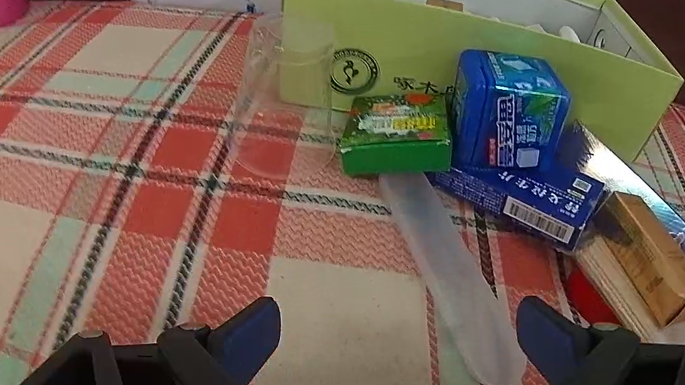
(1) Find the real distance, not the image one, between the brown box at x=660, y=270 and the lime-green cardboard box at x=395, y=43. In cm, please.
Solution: ~19.8 centimetres
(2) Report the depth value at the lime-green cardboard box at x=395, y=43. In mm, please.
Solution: ~270 millimetres
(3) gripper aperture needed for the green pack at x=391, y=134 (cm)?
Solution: ~5.9 centimetres
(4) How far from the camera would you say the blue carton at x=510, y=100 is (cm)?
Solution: ~23.6 centimetres
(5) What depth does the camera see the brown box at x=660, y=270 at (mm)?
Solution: ~215 millimetres
